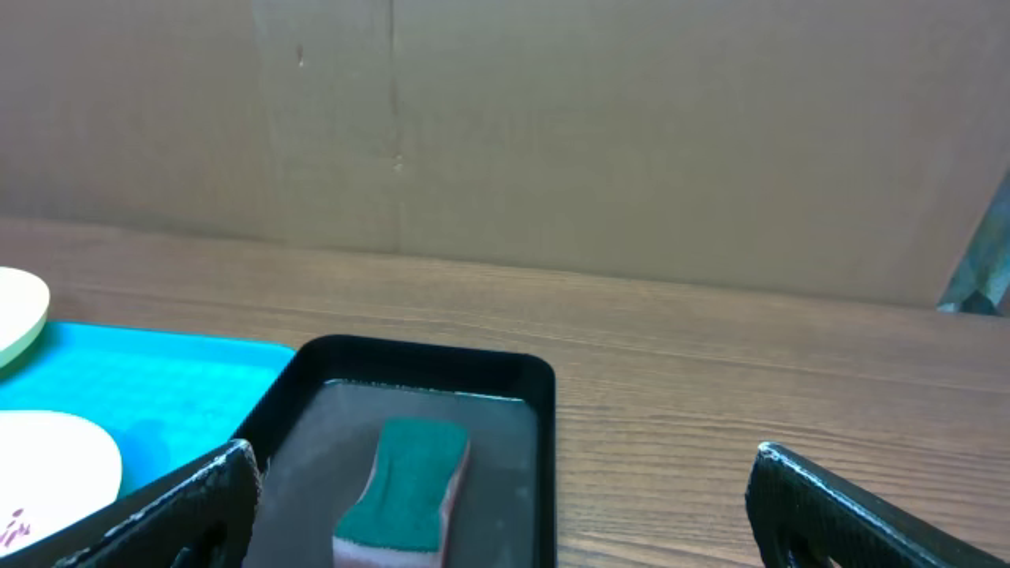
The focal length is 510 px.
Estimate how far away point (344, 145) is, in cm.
58.1
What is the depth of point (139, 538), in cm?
6.5
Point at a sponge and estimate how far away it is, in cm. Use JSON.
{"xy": [390, 534], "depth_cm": 25.1}
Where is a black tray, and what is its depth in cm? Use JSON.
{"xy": [352, 363], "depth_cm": 39.4}
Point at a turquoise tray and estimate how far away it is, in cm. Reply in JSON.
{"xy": [166, 387], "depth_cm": 38.1}
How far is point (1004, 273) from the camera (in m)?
0.570
